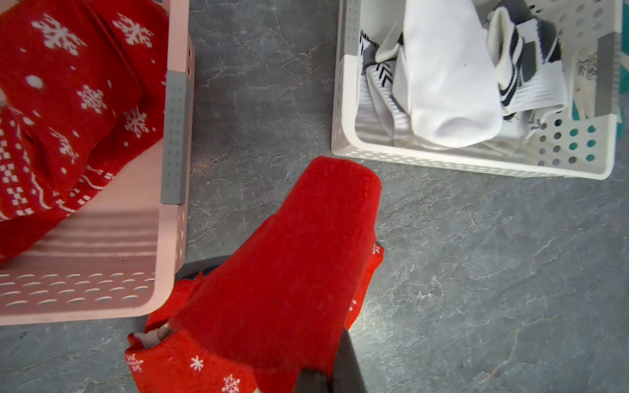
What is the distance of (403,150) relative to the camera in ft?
0.652

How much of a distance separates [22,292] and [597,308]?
651 millimetres

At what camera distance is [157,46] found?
0.650 ft

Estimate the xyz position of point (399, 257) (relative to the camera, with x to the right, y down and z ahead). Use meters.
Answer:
(0.099, 0.067, 0.289)

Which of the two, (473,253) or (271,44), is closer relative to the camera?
(271,44)

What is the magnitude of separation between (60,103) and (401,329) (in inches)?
14.10

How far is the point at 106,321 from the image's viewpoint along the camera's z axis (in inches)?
8.99

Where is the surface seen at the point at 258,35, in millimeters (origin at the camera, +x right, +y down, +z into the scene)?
(-55, -152, 259)

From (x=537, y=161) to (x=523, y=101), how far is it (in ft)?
0.228

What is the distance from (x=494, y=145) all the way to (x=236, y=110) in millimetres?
300

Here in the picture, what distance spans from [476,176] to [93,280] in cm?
40.0

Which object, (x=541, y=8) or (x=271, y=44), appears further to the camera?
(x=541, y=8)

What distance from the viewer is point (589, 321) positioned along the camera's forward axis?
355 millimetres

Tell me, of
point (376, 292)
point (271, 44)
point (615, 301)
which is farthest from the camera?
point (615, 301)

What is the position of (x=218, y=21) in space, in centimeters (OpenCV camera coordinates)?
(-9.3, -15.9, 25.2)

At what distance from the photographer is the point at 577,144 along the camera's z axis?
263mm

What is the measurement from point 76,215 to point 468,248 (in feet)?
1.341

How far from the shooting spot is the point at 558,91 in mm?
266

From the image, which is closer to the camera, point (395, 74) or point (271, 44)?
point (395, 74)

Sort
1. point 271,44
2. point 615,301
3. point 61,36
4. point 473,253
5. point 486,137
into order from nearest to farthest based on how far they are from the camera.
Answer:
1. point 61,36
2. point 486,137
3. point 271,44
4. point 473,253
5. point 615,301

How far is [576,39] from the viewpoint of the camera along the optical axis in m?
0.262

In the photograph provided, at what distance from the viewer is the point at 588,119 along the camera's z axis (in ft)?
0.830

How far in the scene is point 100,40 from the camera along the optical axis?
0.183 m
